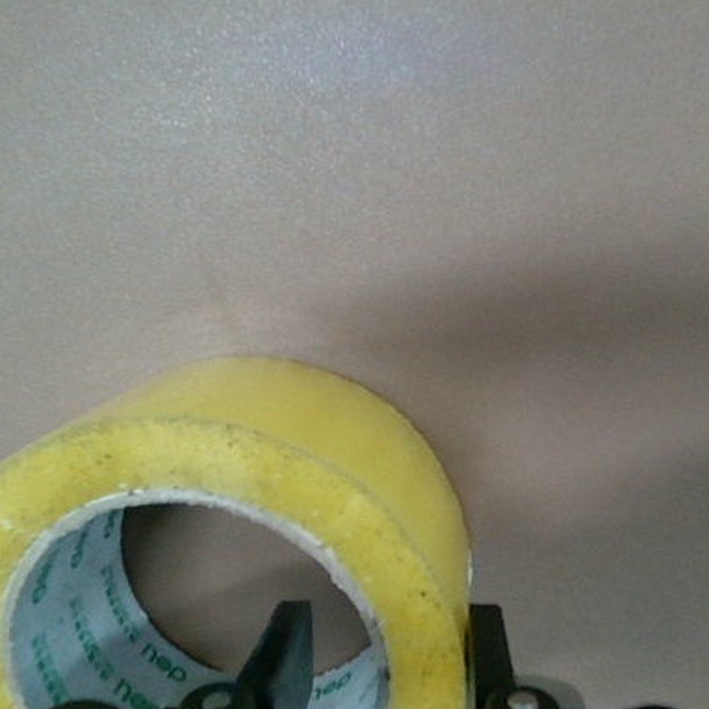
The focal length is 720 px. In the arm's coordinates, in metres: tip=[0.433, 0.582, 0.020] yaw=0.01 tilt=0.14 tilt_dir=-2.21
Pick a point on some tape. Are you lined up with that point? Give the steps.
Tape: pixel (36, 622)
Going straight down, the gripper lands at: (391, 646)
Gap right in the image ~ -0.071 m
Gap up in the image ~ 0.016 m
Image right, in the arm's axes = (cos(yaw), sin(yaw)) = (cos(0.01), sin(0.01)) = (1.000, 0.010)
Image up, in the arm's axes = (-sin(yaw), cos(yaw)) = (-0.010, 1.000)
Move = gap right * image right + gap up * image up = -0.071 * (1.000, 0.010) + 0.016 * (-0.010, 1.000) = (-0.071, 0.015) m
Target = tip + move = (0.433, 0.582) + (-0.071, 0.015) = (0.362, 0.597) m
Distance to move = sqrt((-0.071)**2 + 0.015**2) = 0.073 m
Lined up (within 0.02 m)? 0.073 >= 0.02, so no
